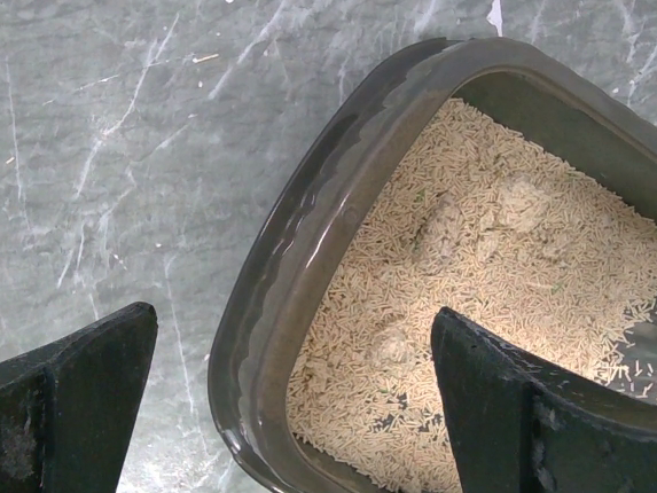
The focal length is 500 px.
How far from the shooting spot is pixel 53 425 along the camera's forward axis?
88 mm

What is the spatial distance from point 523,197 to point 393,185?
0.080 metres

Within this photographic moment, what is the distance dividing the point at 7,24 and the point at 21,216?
0.392ft

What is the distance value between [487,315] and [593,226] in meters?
0.090

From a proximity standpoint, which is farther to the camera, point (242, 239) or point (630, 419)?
point (242, 239)

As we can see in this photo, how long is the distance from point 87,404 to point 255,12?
282mm

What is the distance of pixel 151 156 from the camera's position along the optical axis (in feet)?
0.999

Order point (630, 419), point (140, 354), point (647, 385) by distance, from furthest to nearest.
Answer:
point (647, 385), point (140, 354), point (630, 419)

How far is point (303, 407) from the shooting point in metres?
0.289

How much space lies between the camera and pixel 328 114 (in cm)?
31.8

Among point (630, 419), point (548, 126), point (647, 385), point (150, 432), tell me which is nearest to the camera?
point (630, 419)

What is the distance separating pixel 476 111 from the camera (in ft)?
1.003

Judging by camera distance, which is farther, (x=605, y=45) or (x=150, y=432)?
(x=605, y=45)

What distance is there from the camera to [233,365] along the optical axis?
0.217 meters

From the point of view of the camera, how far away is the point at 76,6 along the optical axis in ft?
0.997

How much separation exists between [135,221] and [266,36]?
0.472 ft

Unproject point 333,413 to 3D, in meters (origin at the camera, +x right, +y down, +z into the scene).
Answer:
(0.002, 0.100, 0.295)

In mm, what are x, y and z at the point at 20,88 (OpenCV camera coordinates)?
(-191, -97, 298)

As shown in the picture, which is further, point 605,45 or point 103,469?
point 605,45

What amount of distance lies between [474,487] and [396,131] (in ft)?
0.449

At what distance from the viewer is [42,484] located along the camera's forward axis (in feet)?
0.279

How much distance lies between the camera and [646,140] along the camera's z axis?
9.47 inches

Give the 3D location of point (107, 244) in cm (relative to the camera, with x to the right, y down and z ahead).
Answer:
(-13.6, -0.1, 29.9)
